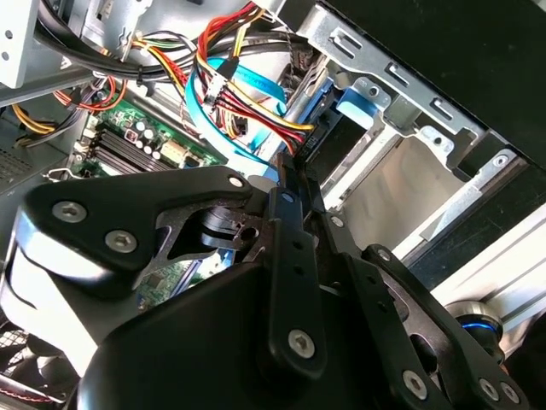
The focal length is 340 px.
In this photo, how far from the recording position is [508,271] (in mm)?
357

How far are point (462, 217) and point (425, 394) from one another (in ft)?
0.326

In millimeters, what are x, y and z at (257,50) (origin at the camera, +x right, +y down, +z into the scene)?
(-9, -97, 214)

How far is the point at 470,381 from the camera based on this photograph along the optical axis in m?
0.081

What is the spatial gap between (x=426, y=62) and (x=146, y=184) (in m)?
0.101

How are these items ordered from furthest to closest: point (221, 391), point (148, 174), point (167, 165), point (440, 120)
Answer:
point (167, 165) > point (440, 120) > point (148, 174) > point (221, 391)

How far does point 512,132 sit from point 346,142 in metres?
0.063

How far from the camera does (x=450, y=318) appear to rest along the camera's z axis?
0.103 meters

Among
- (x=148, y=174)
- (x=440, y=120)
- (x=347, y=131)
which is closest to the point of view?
(x=148, y=174)

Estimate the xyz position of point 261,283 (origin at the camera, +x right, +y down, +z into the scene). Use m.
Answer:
(-0.003, 0.020, 0.083)

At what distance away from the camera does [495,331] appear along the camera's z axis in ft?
1.206

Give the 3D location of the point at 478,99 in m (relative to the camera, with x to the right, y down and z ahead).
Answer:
(0.074, -0.037, 0.119)

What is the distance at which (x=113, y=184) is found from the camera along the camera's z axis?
3.42 inches

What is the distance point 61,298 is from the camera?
0.222 feet

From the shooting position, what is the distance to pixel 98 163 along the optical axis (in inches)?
13.08

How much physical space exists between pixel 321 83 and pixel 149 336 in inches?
5.10

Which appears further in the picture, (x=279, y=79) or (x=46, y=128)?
(x=46, y=128)

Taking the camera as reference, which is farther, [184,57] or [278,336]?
[184,57]

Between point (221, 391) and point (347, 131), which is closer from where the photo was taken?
point (221, 391)

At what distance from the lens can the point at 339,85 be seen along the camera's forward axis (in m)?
0.142

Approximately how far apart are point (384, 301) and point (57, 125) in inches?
12.65

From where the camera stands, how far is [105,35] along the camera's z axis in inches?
9.16

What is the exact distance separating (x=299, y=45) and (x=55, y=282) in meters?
0.202
